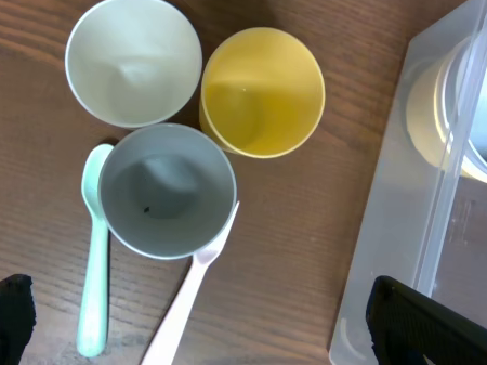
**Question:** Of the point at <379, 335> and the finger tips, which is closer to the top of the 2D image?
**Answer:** The finger tips are nearer the top of the 2D image than the point at <379, 335>.

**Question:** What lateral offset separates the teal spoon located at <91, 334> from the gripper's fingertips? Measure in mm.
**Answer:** My estimate is 79 mm to the left.

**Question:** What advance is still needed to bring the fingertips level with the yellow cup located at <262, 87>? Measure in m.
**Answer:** Close to 0.208 m.

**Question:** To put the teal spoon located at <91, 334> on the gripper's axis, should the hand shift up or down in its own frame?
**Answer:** It's down.

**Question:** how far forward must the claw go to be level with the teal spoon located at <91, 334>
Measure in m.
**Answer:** Something like 0.112 m.

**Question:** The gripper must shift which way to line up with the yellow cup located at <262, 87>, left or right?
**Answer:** Going by the photo, right.

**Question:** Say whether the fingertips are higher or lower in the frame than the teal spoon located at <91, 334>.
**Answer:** The fingertips are higher in the frame.

